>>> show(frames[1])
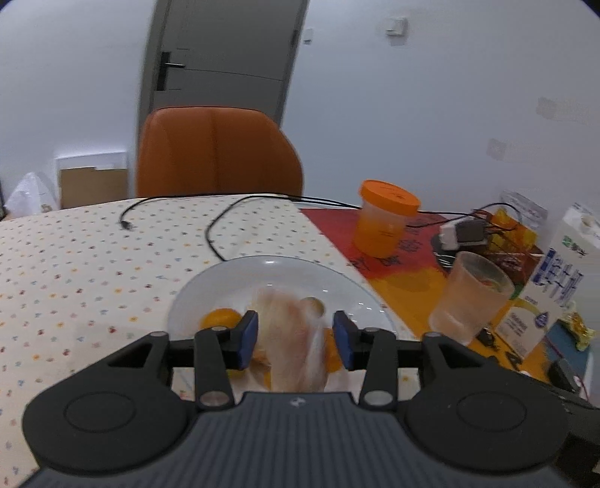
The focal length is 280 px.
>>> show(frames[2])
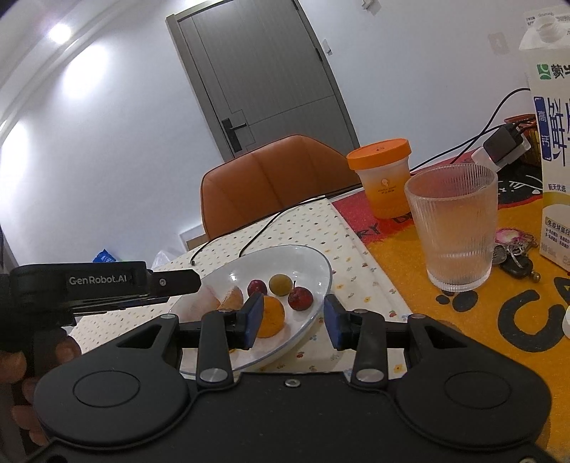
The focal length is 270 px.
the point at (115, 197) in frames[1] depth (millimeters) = 1333
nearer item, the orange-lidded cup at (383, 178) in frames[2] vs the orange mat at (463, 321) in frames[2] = orange mat
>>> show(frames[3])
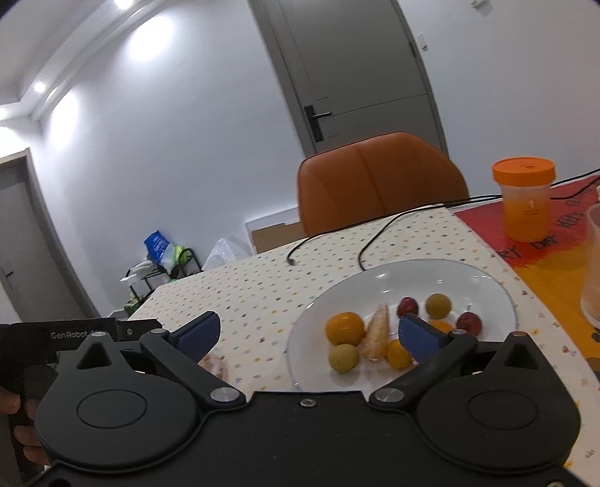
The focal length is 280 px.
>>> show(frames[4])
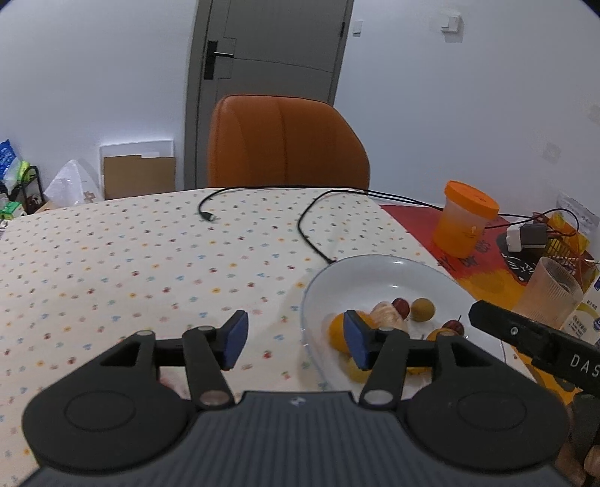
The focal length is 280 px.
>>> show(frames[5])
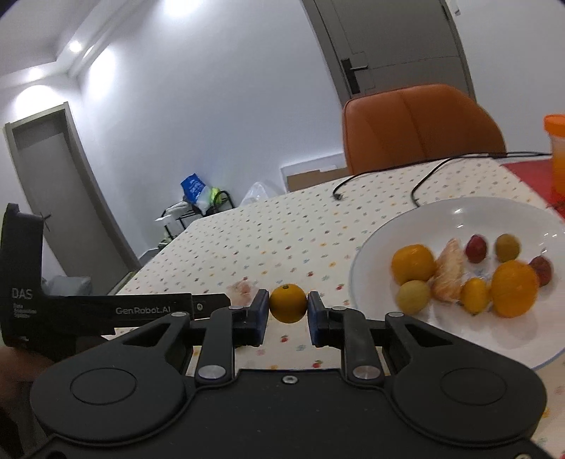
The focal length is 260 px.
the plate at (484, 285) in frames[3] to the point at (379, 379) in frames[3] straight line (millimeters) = 133
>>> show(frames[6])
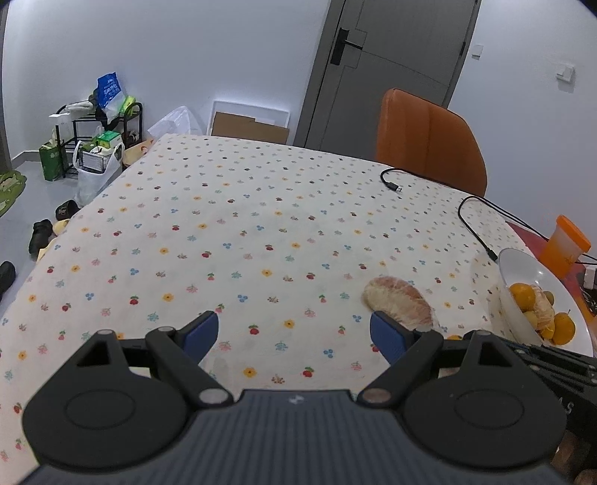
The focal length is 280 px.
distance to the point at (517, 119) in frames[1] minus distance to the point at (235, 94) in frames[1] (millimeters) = -911
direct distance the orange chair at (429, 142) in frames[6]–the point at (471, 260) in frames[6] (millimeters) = 472
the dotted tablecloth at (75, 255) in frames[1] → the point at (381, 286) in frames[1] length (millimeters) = 428
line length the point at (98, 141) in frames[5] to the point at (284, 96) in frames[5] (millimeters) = 2018
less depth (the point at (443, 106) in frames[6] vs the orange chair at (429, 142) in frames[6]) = orange chair at (429, 142) in frames[6]
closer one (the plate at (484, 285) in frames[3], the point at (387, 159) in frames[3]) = plate at (484, 285) in frames[3]
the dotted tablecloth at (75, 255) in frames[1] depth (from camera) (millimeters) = 286
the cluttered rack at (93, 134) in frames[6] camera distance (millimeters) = 1301
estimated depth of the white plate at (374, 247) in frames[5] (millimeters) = 232
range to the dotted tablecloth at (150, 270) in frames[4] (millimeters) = 279
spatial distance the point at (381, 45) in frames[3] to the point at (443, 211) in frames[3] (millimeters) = 1411
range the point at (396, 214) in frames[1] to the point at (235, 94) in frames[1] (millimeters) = 1414
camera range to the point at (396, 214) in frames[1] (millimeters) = 406
